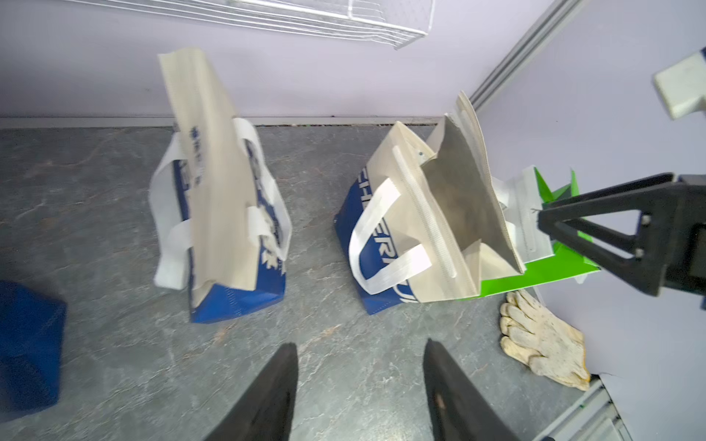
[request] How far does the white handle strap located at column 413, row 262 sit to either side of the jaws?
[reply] 6.4 centimeters right
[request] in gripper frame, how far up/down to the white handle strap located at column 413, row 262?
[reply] 8.0 centimeters down
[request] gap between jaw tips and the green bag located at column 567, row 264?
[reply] 32.9 centimeters
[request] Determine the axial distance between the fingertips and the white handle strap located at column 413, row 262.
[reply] 16.5 centimeters
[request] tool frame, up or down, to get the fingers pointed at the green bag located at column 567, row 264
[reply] down
